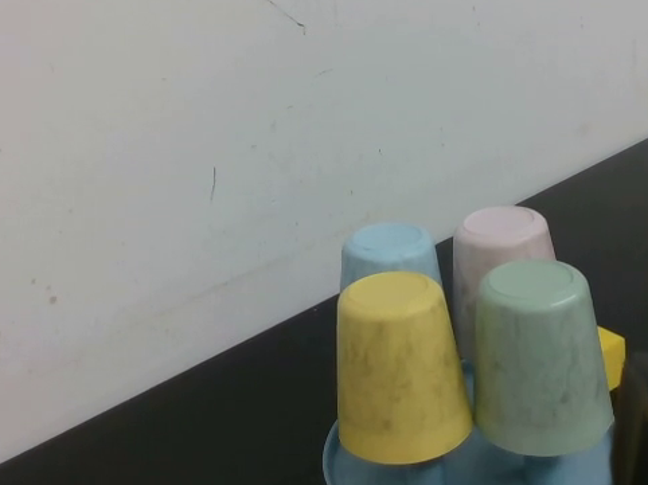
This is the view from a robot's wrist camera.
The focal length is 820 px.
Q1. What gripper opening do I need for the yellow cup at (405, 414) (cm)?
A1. 6.1

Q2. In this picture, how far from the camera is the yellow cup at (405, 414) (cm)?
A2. 38.7

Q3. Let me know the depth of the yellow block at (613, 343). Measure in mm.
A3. 575

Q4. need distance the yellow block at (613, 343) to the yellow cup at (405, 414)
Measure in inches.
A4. 9.6

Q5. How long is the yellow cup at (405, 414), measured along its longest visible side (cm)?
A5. 9.5

